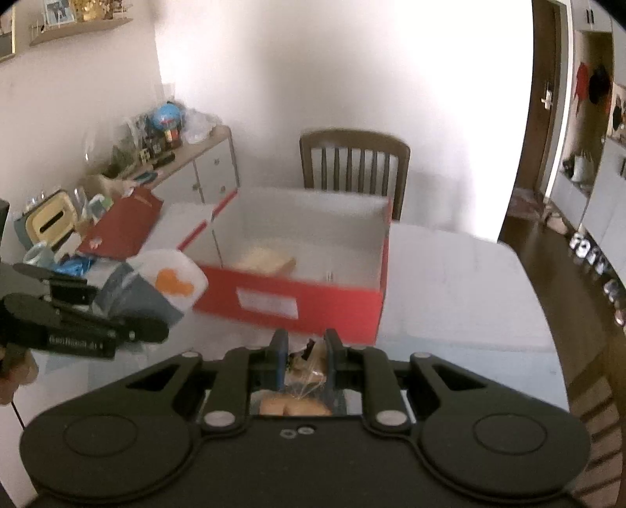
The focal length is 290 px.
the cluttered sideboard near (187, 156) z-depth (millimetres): 860
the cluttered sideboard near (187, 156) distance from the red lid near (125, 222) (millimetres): 440
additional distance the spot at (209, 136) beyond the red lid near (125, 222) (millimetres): 502
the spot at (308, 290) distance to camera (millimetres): 300
